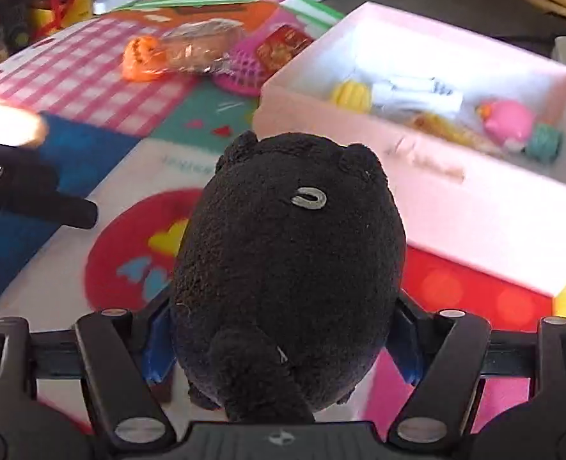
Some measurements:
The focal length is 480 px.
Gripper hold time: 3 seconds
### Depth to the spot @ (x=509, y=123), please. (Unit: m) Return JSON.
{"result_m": 0.325}

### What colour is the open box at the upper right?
Pale pink

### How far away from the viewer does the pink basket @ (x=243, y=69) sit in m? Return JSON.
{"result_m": 0.378}

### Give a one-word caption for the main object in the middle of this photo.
Plush

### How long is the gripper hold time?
The gripper hold time is 3 seconds.

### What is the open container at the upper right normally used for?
It is normally used for holding and storing small items.

